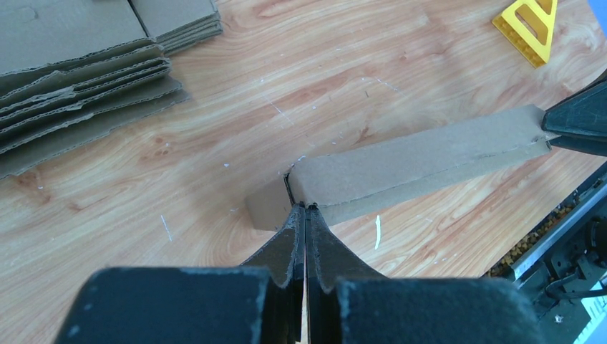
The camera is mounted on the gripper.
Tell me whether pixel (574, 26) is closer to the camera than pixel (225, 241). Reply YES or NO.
NO
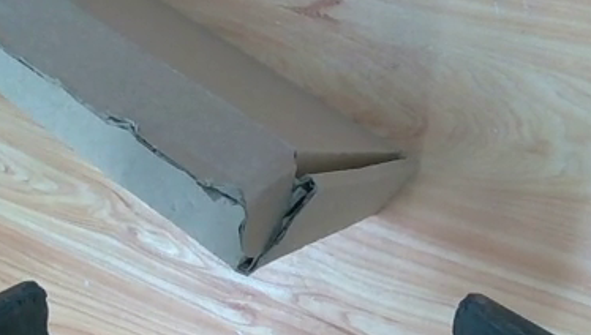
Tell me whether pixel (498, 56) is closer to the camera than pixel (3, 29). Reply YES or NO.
NO
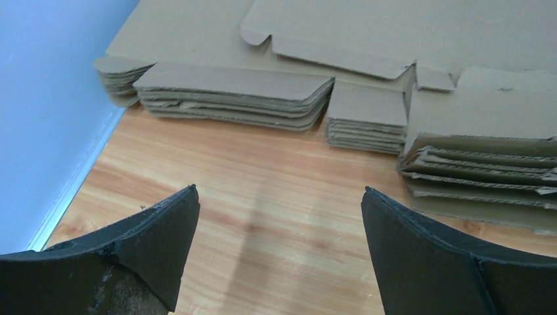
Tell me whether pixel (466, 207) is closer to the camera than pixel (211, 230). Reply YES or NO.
YES
